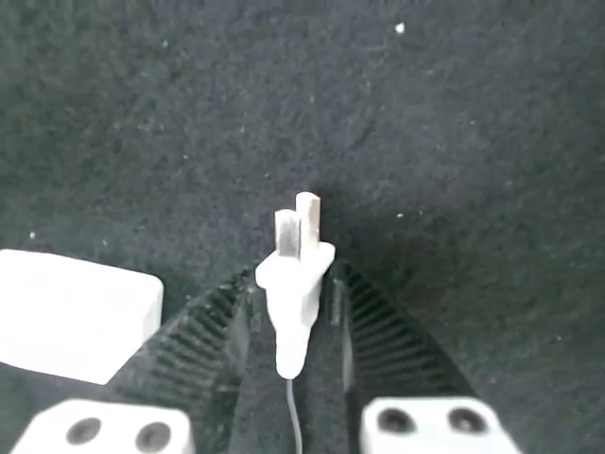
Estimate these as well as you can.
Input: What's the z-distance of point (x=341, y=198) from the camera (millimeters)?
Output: 113 mm
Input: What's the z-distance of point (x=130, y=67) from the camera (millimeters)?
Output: 101 mm
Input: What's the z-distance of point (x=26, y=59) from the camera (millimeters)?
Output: 101 mm
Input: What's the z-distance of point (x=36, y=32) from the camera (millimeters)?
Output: 98 mm
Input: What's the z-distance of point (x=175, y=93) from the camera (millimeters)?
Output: 103 mm
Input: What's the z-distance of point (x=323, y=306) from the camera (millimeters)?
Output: 127 mm
